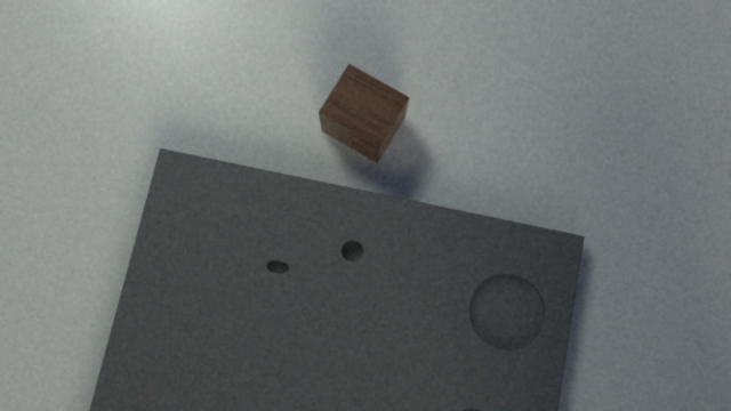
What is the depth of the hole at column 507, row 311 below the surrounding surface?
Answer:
0.3 cm.
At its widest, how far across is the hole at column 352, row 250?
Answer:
0.9 cm.
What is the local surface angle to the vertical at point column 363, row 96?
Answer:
90 degrees.
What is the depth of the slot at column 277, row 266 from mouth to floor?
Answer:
0.4 cm.
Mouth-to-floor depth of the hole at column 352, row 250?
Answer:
0.5 cm.
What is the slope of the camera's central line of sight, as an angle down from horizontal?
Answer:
80 degrees.
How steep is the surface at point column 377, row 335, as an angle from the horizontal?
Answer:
0 degrees.
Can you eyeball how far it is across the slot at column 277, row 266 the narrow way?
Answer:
0.5 cm.
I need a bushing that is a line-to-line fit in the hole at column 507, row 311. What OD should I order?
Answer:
3.0 cm.
